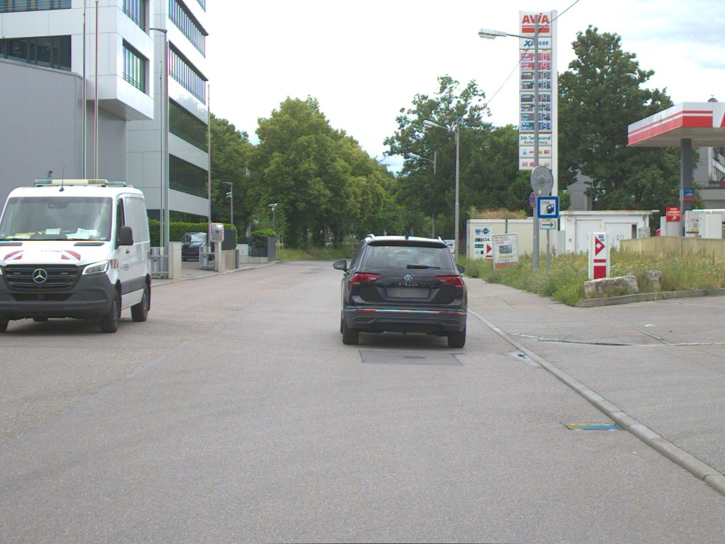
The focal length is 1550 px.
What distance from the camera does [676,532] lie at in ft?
28.4

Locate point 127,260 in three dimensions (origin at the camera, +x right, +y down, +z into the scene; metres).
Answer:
(-3.65, -0.18, 24.16)

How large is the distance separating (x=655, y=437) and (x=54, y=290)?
1311cm

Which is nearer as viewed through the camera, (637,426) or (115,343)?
(637,426)

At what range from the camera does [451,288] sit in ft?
70.5

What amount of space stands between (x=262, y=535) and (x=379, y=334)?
1346 cm

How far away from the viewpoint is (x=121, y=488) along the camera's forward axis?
9.61 metres

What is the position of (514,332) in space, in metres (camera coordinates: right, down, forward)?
(2.56, 1.01, 26.18)

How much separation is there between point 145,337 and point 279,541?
1504 centimetres

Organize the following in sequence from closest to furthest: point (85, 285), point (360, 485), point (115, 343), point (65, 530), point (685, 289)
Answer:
point (65, 530) < point (360, 485) < point (115, 343) < point (85, 285) < point (685, 289)

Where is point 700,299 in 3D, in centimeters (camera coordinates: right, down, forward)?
(749, 60, 3430)

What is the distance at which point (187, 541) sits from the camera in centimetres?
795

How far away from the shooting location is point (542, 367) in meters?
19.5

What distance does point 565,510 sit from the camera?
9.27m

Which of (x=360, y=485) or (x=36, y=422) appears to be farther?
(x=36, y=422)

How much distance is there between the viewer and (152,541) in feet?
26.0

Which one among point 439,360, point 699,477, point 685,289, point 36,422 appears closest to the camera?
point 699,477

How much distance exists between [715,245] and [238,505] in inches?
1478

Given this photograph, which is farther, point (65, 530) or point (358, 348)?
point (358, 348)

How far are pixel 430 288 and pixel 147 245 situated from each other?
6.11 m

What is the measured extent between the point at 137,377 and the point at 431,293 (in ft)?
20.4

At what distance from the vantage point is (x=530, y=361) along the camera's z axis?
20.2 m

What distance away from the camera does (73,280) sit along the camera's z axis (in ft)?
77.4
